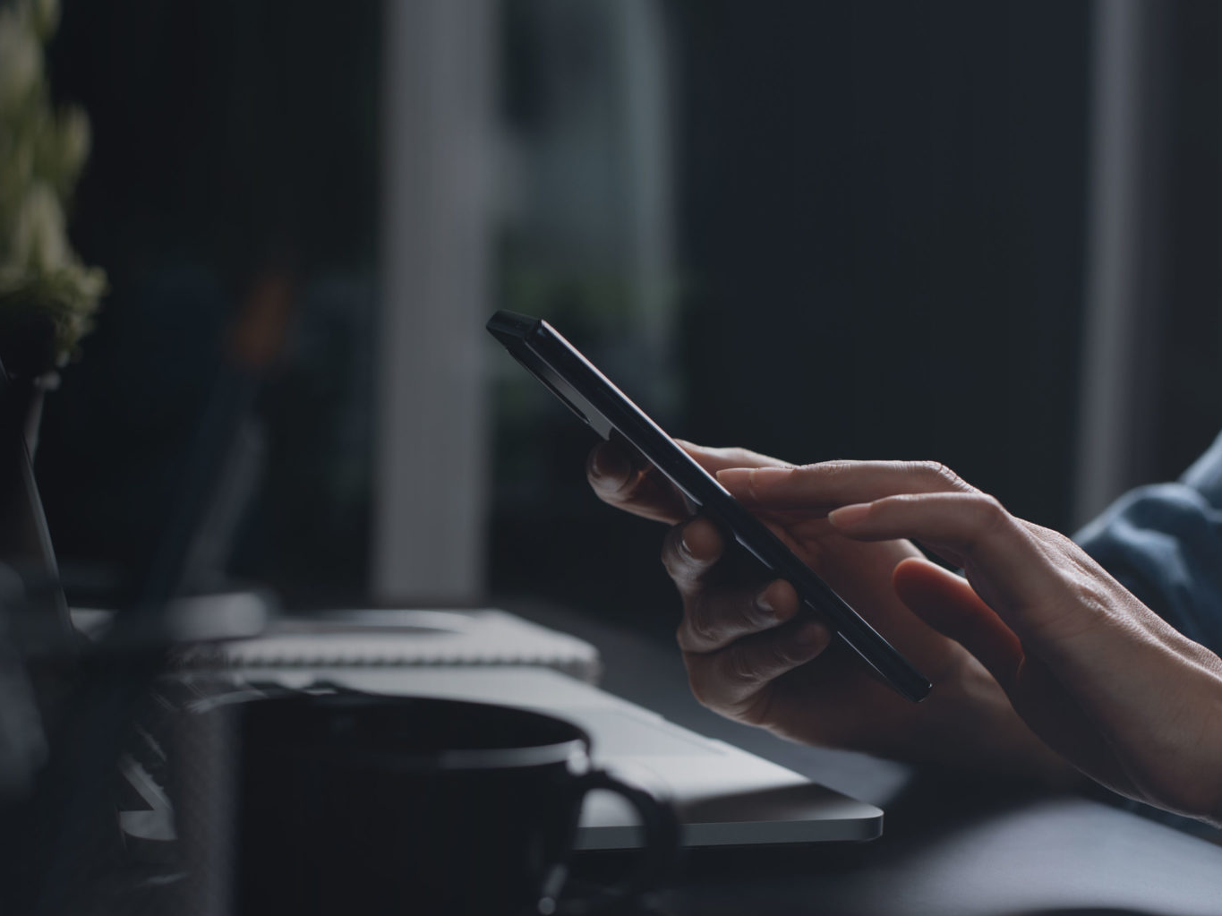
1. How far is the black mug from me, looking through this camera?
1. 73.6cm
2. 41.0cm
2.
